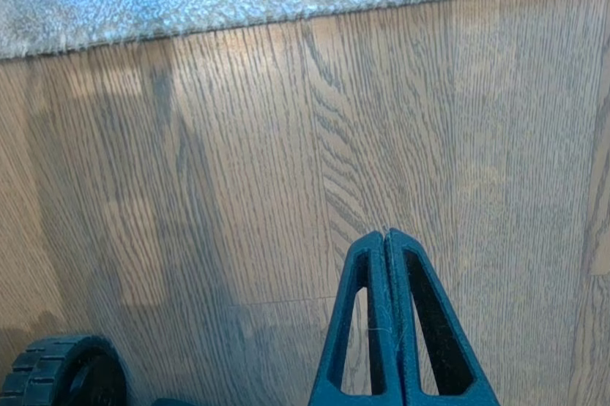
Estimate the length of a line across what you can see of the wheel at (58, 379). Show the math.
Physical size: about 12.4 cm
Edges: (6, 376), (125, 383)
Size in the image = sqrt((125 - 6)^2 + (383 - 376)^2) = 119 px
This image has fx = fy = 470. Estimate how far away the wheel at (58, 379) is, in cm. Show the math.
Depth = focal length * physical size / size in the image = 470 * 12.4 / 119 = 49.0 cm
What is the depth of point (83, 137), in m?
0.448
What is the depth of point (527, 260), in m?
0.475
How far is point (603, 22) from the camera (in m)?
0.384
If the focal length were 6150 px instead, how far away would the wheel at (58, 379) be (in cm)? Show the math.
Depth = focal length * physical size / size in the image = 6150 * 12.4 / 119 = 640.8 cm
